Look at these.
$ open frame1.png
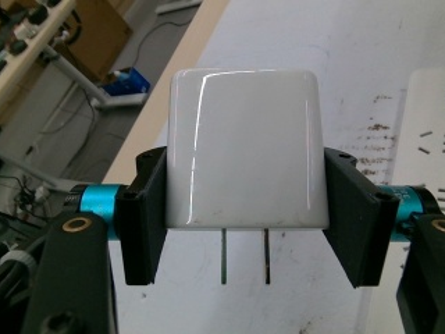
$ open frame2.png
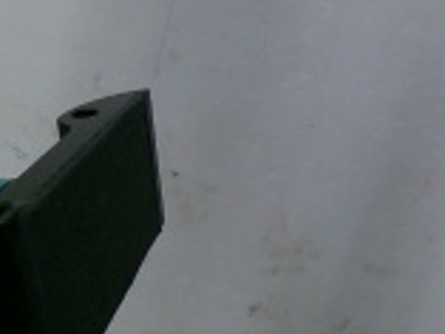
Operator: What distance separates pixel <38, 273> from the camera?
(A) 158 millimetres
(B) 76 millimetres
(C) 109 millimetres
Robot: (B) 76 millimetres
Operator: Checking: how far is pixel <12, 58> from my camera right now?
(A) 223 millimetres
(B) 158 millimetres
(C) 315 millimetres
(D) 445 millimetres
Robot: (A) 223 millimetres
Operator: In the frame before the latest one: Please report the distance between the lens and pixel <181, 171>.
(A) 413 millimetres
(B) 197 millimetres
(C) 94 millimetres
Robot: (C) 94 millimetres
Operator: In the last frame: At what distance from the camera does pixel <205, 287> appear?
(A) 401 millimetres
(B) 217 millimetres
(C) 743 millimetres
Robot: (B) 217 millimetres
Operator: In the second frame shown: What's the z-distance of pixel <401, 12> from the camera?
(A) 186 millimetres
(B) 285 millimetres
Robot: (A) 186 millimetres
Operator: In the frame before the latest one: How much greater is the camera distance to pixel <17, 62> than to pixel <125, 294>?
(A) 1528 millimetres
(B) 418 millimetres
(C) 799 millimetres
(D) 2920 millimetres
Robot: (C) 799 millimetres
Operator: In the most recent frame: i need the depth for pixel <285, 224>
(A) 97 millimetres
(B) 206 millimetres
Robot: (B) 206 millimetres
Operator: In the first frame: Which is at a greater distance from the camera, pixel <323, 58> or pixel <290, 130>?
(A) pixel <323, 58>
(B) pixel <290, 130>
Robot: (A) pixel <323, 58>
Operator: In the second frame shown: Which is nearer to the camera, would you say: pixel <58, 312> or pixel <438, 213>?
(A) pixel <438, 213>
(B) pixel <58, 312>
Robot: (B) pixel <58, 312>
